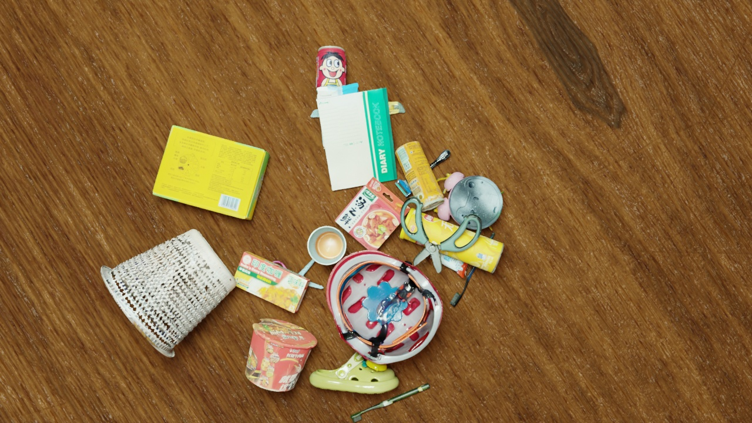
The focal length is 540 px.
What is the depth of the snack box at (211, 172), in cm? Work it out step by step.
Edges: (161, 159), (261, 187)
Actual size across the view ~ 22.5 cm
Size in pixels = sqrt((261 - 161)**2 + (187 - 159)**2) = 104 px
Depth = focal length * actual size / size in pixels = 540 * 22.5 / 104 = 116.8 cm
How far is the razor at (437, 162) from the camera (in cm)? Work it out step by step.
Edges: (399, 189), (450, 155)
Actual size across the view ~ 13.8 cm
Size in pixels = sqrt((450 - 399)**2 + (189 - 155)**2) = 61 px
Depth = focal length * actual size / size in pixels = 540 * 13.8 / 61 = 122.2 cm
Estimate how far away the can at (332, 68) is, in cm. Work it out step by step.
Edges: (330, 45), (330, 85)
Actual size across the view ~ 8.7 cm
Size in pixels = 85 - 45 = 40 px
Depth = focal length * actual size / size in pixels = 540 * 8.7 / 40 = 117.5 cm
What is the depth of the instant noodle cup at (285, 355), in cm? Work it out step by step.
Edges: (288, 322), (271, 391)
Actual size across the view ~ 14.8 cm
Size in pixels = sqrt((288 - 271)**2 + (391 - 322)**2) = 71 px
Depth = focal length * actual size / size in pixels = 540 * 14.8 / 71 = 112.6 cm
